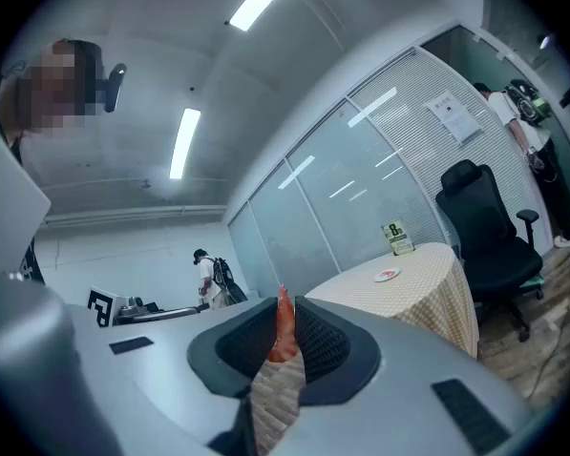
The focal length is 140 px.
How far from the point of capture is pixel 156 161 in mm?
1911

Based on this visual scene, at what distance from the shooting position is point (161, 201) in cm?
247.2

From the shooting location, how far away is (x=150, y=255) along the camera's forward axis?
7.028 feet

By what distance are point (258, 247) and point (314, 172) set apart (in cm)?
156.0

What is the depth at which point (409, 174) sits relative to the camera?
0.990 m

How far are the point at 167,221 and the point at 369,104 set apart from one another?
386.7cm

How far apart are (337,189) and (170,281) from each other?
10.211 ft

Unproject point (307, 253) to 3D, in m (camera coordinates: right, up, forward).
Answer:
(0.290, -0.322, 1.805)

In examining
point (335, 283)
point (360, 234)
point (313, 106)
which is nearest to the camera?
point (335, 283)

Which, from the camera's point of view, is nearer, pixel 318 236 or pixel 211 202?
pixel 318 236

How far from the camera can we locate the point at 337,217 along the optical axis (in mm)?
1506

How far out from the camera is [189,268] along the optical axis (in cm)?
247.5

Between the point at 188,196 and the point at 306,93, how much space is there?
298.7cm

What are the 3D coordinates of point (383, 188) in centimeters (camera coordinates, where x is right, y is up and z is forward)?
(90.8, 36.6, 116.3)

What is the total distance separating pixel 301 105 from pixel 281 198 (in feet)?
4.441

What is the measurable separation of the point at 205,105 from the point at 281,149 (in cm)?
138.2

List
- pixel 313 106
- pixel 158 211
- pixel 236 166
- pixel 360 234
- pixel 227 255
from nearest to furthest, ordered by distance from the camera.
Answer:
pixel 360 234 → pixel 313 106 → pixel 158 211 → pixel 236 166 → pixel 227 255

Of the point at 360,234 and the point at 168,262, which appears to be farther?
the point at 168,262

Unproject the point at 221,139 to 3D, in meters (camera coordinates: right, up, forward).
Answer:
(-1.163, 1.608, 2.266)

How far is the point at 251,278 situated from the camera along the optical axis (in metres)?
2.746

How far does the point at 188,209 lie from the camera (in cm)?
245.2

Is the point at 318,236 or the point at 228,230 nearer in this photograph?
the point at 318,236

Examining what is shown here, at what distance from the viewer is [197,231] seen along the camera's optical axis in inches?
113.51
